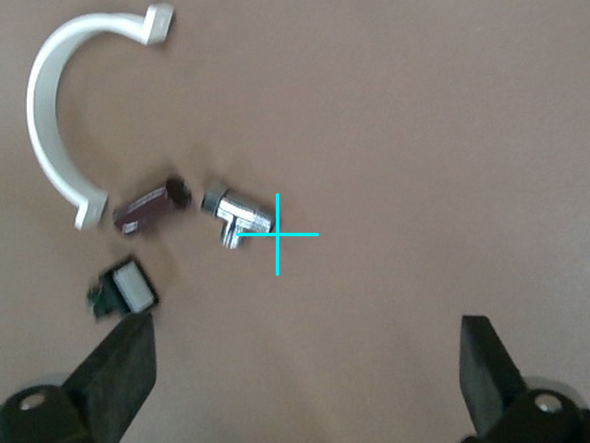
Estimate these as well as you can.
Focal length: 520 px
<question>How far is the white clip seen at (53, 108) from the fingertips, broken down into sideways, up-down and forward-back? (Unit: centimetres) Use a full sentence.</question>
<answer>Measured from the fingertips in the gripper frame, the white clip seen at (53, 108) lies 23.7 cm left, 7.1 cm up and 29.0 cm forward.</answer>
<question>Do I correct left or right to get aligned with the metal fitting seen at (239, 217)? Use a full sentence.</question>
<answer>To line up with the metal fitting seen at (239, 217), the gripper must shift left.</answer>
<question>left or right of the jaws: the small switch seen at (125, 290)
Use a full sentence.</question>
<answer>Aligning the TCP with the small switch seen at (125, 290) requires a shift to the left.</answer>
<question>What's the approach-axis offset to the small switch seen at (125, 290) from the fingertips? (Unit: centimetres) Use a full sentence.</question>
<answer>The along-axis distance from the fingertips to the small switch seen at (125, 290) works out to 26.5 cm.</answer>
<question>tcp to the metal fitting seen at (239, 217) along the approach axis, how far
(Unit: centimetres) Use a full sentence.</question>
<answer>Ignoring sideways offset, the metal fitting seen at (239, 217) is ahead of the fingertips along the tool axis by 24.1 cm.</answer>
